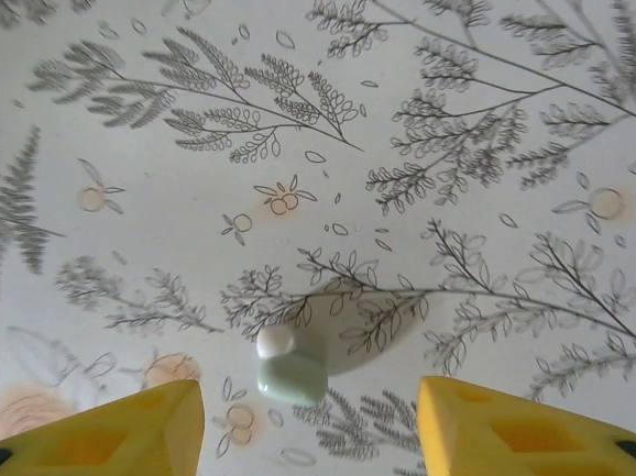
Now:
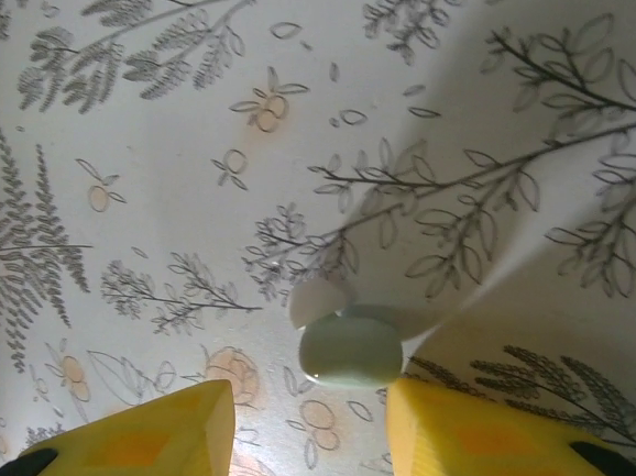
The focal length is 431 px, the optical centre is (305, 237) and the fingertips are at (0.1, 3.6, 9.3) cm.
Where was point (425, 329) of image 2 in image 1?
[342, 371]
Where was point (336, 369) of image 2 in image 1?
[283, 388]
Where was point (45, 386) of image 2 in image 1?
out of view
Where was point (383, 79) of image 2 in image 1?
[366, 216]
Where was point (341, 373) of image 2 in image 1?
[286, 390]
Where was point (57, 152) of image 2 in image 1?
[58, 143]
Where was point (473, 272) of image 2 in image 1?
[380, 344]
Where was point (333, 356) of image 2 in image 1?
[286, 379]
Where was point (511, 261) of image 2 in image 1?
[402, 343]
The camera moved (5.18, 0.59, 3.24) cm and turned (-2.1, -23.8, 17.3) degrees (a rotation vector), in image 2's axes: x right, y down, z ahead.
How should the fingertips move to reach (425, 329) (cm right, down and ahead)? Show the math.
In image 1: (342, 371)
Lens distortion: small
Corrected for the turn = (342, 371) rotated by (2.1, 23.8, -17.3) degrees = (581, 324)
Disparity in x = 581 - 425 = 156 px
Pixels from centre = 581 - 305 = 276 px
Depth = (focal length · move right - pixels from centre · move ahead) / disparity = (431 · 5.18 - 276 · 3.24) / 156 = (2232.58 - 894.24) / 156 = 1338.34 / 156 = 8.6 cm
Right of the camera = (x - centre x) · depth / focal length = (425 - 305) · 8.6 / 431 = 2.4 cm
Down from the camera = (y - centre y) · depth / focal length = (329 - 237) · 8.6 / 431 = 1.8 cm
From the fingertips = (right, down, depth) - fingertips = (2.4, 1.8, 8.6) - (0.1, 3.6, 9.3) = (2.3, -1.8, -0.7) cm
Is that point where the fingertips would close? no
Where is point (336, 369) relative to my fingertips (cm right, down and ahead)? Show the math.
In image 1: (283, 388)
Lens distortion: small
Corrected for the turn = (283, 388) rotated by (2.1, 23.8, -17.3) degrees = (515, 354)
Disparity in x = 515 - 336 = 179 px
Pixels from centre = 515 - 305 = 210 px
Depth = (focal length · move right - pixels from centre · move ahead) / disparity = (431 · 5.18 - 210 · 3.24) / 179 = (2232.58 - 680.4) / 179 = 1552.18 / 179 = 8.7 cm
Right of the camera = (x - centre x) · depth / focal length = (336 - 305) · 8.7 / 431 = 0.6 cm
Down from the camera = (y - centre y) · depth / focal length = (369 - 237) · 8.7 / 431 = 2.7 cm
From the fingertips = (right, down, depth) - fingertips = (0.6, 2.7, 8.7) - (0.1, 3.6, 9.3) = (0.5, -0.9, -0.6) cm
Is that point where the fingertips would close? maybe
